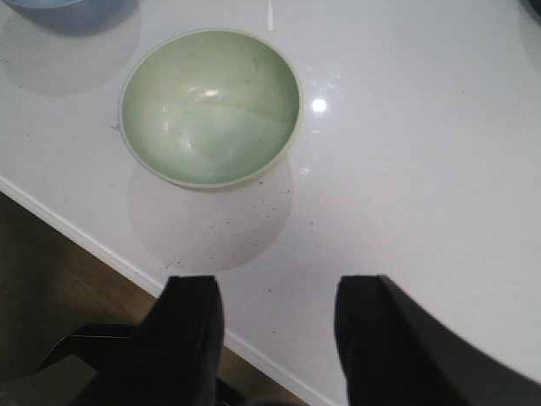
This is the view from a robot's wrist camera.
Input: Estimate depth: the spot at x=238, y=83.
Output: I'd say 14.0 inches.
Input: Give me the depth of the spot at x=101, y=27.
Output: Around 16.2 inches.
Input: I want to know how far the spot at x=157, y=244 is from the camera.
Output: Looks like 13.2 inches.
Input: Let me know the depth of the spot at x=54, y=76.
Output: It's 15.5 inches away.
